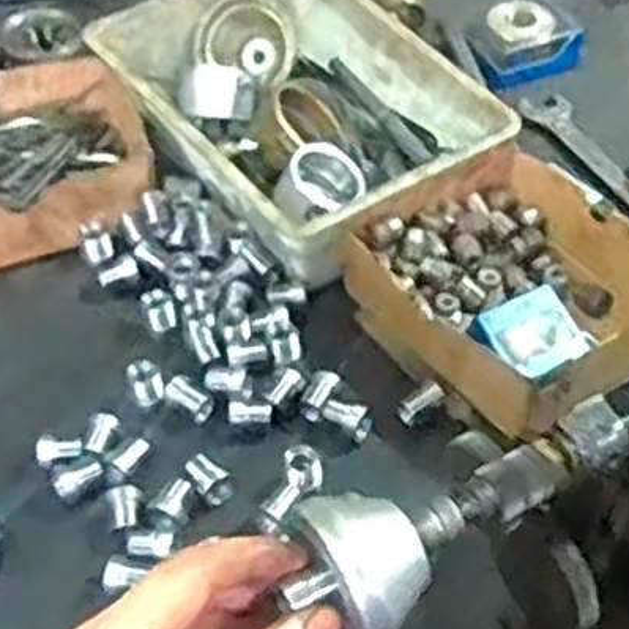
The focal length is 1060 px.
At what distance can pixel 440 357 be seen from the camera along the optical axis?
59.0 cm

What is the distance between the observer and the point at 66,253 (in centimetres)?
68.3

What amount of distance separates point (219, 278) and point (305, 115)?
133 mm

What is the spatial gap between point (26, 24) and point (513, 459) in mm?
588

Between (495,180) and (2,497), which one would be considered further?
(495,180)

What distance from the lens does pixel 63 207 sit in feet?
2.19

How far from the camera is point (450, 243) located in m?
0.65

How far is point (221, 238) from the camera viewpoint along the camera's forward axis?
2.198 feet

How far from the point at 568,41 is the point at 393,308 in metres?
0.31

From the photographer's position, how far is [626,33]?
85.9cm

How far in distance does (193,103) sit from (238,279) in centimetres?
13.6

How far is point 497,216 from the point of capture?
65.9 centimetres

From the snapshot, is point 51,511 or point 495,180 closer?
point 51,511

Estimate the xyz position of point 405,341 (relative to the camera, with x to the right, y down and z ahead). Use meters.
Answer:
(0.053, 0.016, 0.612)

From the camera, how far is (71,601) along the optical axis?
0.52 metres

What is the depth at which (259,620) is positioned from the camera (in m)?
0.34

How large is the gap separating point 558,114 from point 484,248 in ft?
0.56

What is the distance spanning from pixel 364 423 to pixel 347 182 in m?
0.16

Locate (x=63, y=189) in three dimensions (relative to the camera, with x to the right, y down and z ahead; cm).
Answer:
(-15.1, -7.3, 66.4)

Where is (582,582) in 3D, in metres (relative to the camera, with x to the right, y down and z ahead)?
(0.102, 0.101, 0.386)
